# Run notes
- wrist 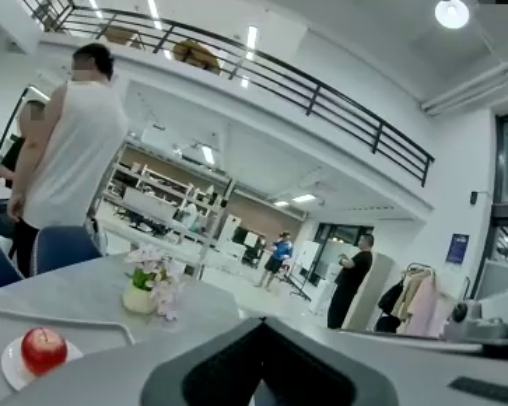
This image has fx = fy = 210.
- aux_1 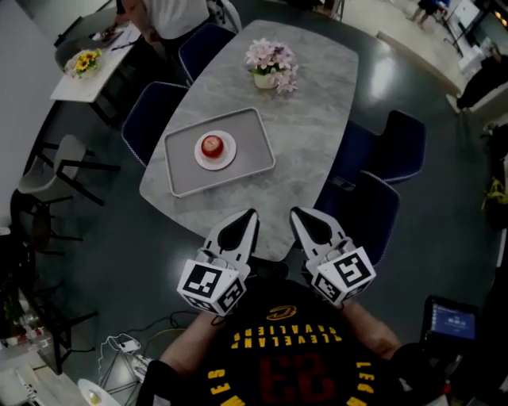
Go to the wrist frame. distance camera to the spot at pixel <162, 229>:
5.03 m
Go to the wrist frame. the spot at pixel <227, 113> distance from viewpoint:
2.80 m
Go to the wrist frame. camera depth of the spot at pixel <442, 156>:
3.19 m
